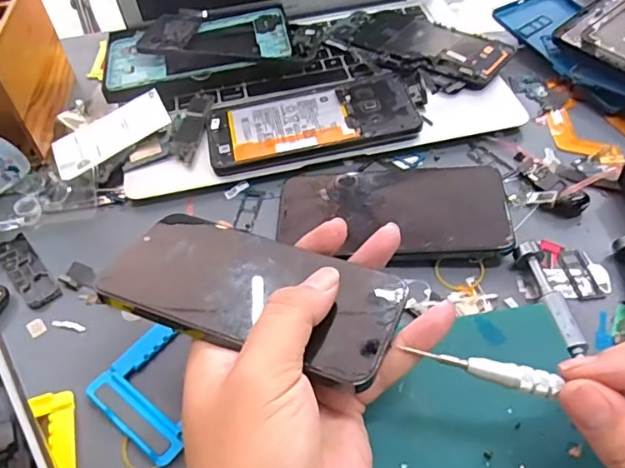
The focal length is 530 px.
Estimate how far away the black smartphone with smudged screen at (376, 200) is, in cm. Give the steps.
Endpoints: (277, 219), (508, 210)
True size ≈ 15.8 cm
Apparent size = sqrt((508 - 277)^2 + (219 - 210)^2) = 231 px
Depth = focal length * true size / apparent size = 530 * 15.8 / 231 = 36.3 cm
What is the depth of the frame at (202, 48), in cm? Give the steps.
Endpoints: (105, 67), (289, 34)
True size ≈ 17.2 cm
Apparent size = sqrt((289 - 105)^2 + (67 - 34)^2) = 187 px
Depth = focal length * true size / apparent size = 530 * 17.2 / 187 = 48.7 cm
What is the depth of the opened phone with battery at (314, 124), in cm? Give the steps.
Endpoints: (208, 143), (414, 102)
True size ≈ 17.0 cm
Apparent size = sqrt((414 - 208)^2 + (143 - 102)^2) = 210 px
Depth = focal length * true size / apparent size = 530 * 17.0 / 210 = 42.9 cm
